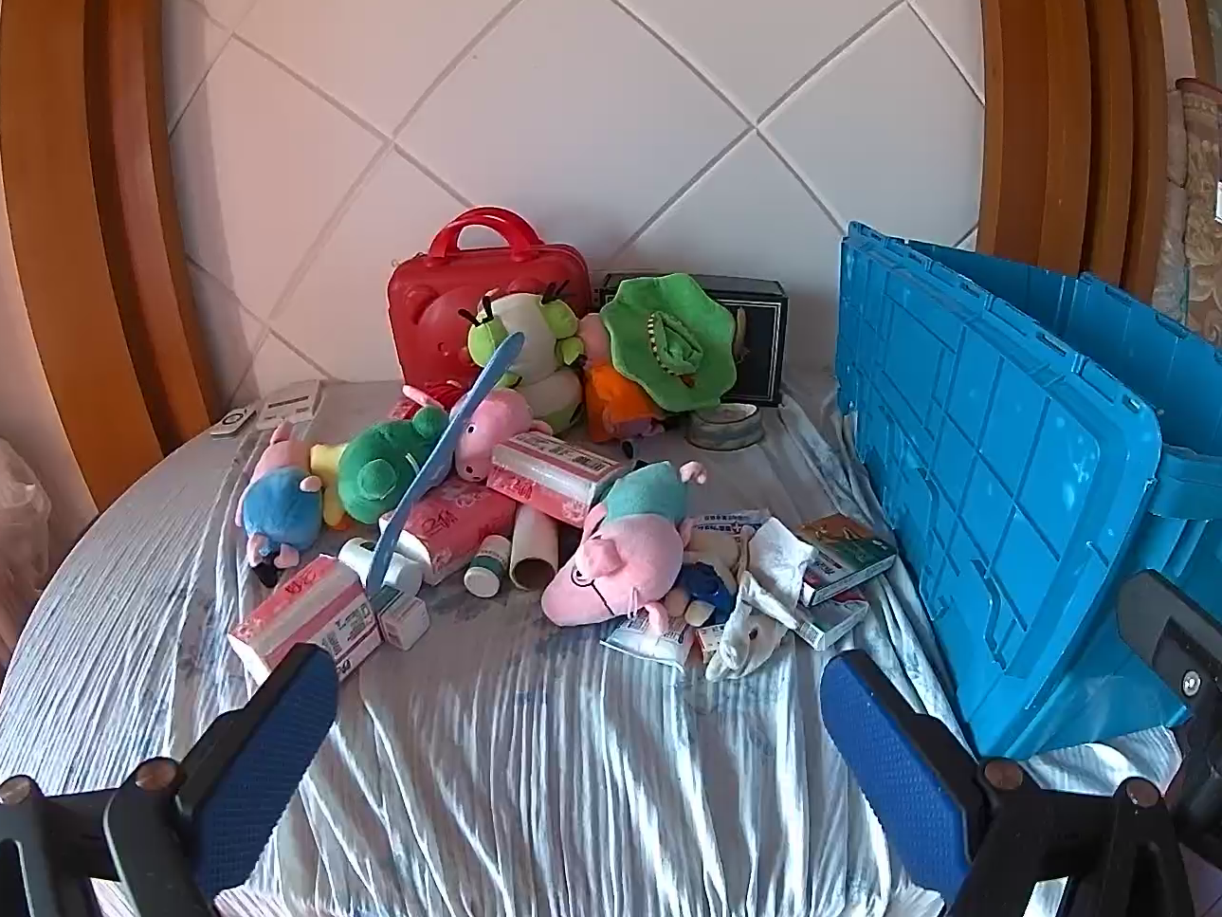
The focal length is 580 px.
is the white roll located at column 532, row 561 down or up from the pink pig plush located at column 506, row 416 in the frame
Down
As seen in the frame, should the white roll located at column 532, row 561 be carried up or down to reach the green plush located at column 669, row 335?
Up
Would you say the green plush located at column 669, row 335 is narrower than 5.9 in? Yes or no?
No
